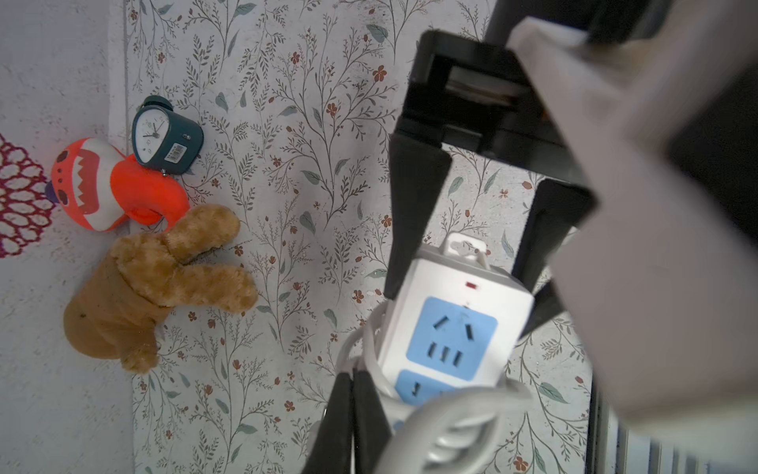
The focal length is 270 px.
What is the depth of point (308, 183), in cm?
37.7
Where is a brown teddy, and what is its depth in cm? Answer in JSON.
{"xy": [143, 280], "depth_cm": 33.8}
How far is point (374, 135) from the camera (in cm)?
34.9
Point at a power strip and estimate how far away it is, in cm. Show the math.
Location: (456, 316)
Endpoints: (395, 300), (510, 352)
Span in pixels = sqrt((510 - 395)**2 + (352 - 300)**2) = 126 px
Physical span ~ 5.8 cm
Depth = focal length * physical span / span in pixels = 270 * 5.8 / 126 = 12.4 cm
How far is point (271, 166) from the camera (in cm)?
39.2
